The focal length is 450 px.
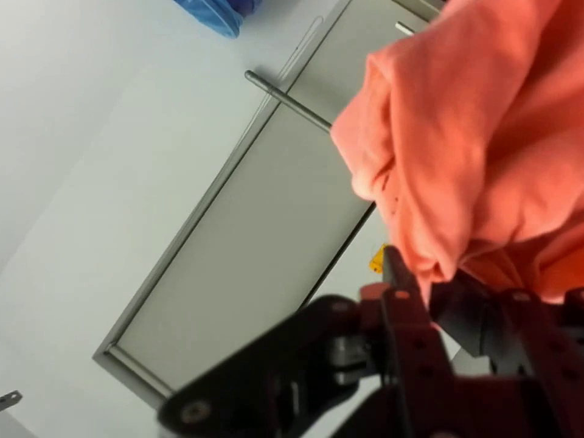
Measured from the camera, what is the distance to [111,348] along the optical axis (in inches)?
100.17

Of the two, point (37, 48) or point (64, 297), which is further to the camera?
point (64, 297)

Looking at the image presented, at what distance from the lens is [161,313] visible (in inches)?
98.42

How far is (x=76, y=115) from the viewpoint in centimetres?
241.3

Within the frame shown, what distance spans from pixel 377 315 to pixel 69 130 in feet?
8.647

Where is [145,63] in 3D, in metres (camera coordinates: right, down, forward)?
(-0.767, -0.819, 2.426)

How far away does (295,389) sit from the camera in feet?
0.339

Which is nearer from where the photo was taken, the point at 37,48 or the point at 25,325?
the point at 37,48

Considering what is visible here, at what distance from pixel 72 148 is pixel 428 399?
273.3 cm

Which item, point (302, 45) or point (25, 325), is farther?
point (25, 325)

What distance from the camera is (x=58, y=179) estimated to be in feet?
8.393

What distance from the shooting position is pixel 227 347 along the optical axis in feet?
7.791

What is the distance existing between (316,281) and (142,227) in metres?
0.981

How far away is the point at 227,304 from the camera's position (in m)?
2.395

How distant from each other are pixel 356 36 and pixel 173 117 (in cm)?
104.0

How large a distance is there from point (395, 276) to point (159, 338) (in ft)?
8.356

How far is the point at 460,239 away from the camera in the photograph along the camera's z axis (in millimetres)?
123

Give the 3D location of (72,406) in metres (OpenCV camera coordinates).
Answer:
(-1.183, 1.015, 2.527)

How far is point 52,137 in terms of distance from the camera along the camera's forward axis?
2397 mm

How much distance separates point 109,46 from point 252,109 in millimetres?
761

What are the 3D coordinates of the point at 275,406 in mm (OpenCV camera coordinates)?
(-3, 38, 91)
